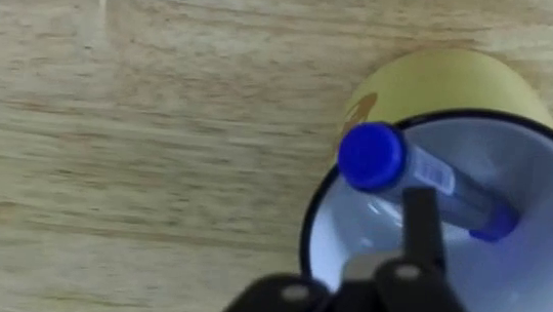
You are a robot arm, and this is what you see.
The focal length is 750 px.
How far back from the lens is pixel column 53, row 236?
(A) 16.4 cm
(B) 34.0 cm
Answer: (B) 34.0 cm
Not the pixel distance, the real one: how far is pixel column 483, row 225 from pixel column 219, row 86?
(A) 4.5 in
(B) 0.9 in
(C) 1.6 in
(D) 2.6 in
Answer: (A) 4.5 in
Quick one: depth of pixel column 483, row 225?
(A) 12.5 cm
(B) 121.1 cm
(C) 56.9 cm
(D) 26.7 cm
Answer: (D) 26.7 cm
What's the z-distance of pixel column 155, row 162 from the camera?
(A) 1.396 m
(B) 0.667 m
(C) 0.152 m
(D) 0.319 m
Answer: (D) 0.319 m
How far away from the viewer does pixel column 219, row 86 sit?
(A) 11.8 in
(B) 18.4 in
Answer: (A) 11.8 in
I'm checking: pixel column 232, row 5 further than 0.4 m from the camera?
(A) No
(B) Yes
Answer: (A) No
